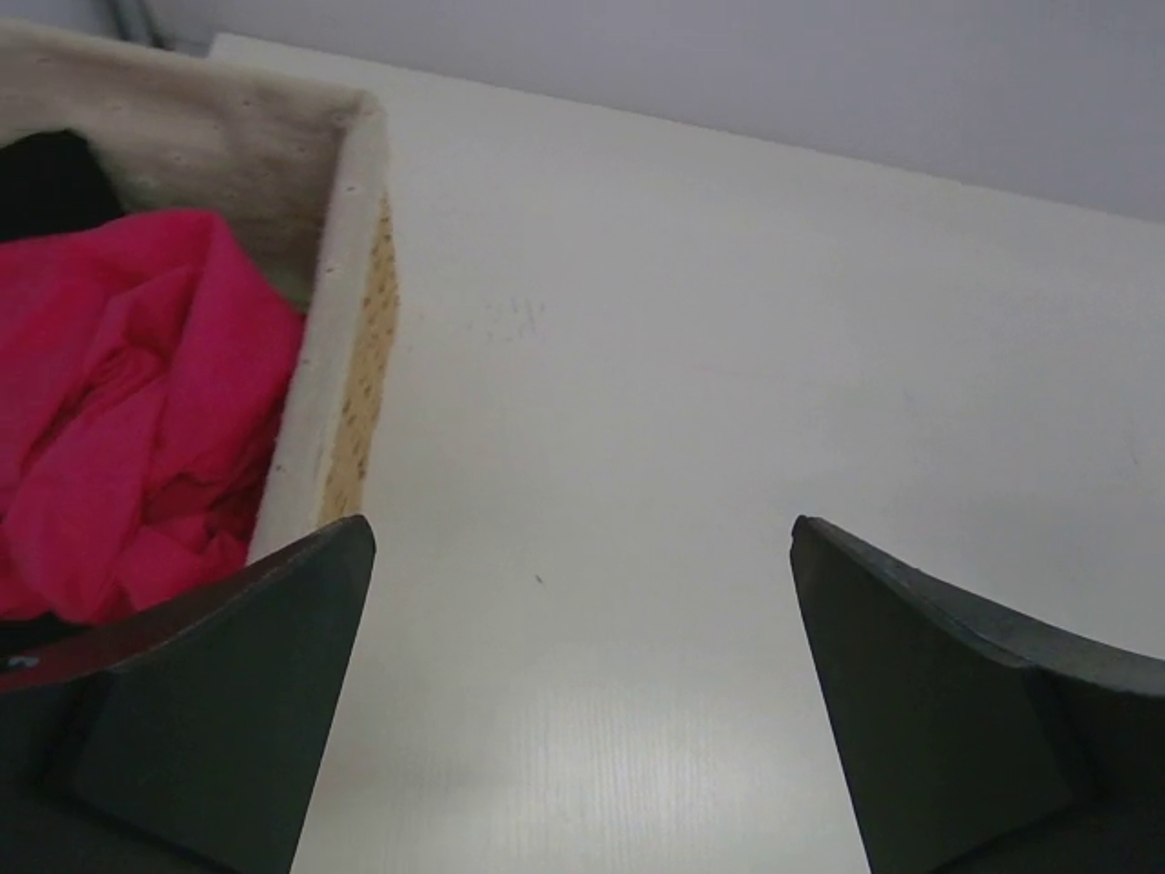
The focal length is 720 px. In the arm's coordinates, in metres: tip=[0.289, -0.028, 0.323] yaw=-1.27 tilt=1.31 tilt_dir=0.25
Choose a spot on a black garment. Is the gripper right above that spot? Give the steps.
Black garment: at (55, 182)
Where the gripper would land: (482, 684)
Offset right in the picture ≈ -0.253 m
Offset up in the picture ≈ 0.242 m
Picture right, in the arm's axes = (cos(yaw), sin(yaw)) = (cos(-1.27), sin(-1.27)) = (0.296, -0.955)
Picture up, in the arm's axes = (-sin(yaw), cos(yaw)) = (0.955, 0.296)
Move = offset right × picture right + offset up × picture up = -0.253 × (0.296, -0.955) + 0.242 × (0.955, 0.296) = (0.156, 0.313) m
Goal = tip + move = (0.289, -0.028) + (0.156, 0.313) = (0.445, 0.285) m
Length of the move = √(0.156² + 0.313²) = 0.350 m
Lined up (within 0.02 m)? 0.350 ≥ 0.02, so no
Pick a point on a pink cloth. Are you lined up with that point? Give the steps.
Pink cloth: at (148, 341)
Where the gripper would land: (482, 684)
Offset right in the picture ≈ -0.170 m
Offset up in the picture ≈ 0.131 m
Picture right, in the arm's axes = (cos(yaw), sin(yaw)) = (cos(-1.27), sin(-1.27)) = (0.296, -0.955)
Picture up, in the arm's axes = (-sin(yaw), cos(yaw)) = (0.955, 0.296)
Move = offset right × picture right + offset up × picture up = -0.170 × (0.296, -0.955) + 0.131 × (0.955, 0.296) = (0.075, 0.201) m
Goal = tip + move = (0.289, -0.028) + (0.075, 0.201) = (0.364, 0.173) m
Length of the move = √(0.075² + 0.201²) = 0.215 m
Lined up (within 0.02 m)? 0.215 ≥ 0.02, so no
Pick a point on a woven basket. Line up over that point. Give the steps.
Woven basket: at (268, 150)
Where the gripper would land: (482, 684)
Offset right in the picture ≈ -0.140 m
Offset up in the picture ≈ 0.259 m
Picture right, in the arm's axes = (cos(yaw), sin(yaw)) = (cos(-1.27), sin(-1.27)) = (0.296, -0.955)
Picture up, in the arm's axes = (-sin(yaw), cos(yaw)) = (0.955, 0.296)
Move = offset right × picture right + offset up × picture up = -0.140 × (0.296, -0.955) + 0.259 × (0.955, 0.296) = (0.206, 0.210) m
Goal = tip + move = (0.289, -0.028) + (0.206, 0.210) = (0.495, 0.182) m
Length of the move = √(0.206² + 0.210²) = 0.294 m
Lined up before the move (within 0.02 m)? 0.294 ≥ 0.02, so no
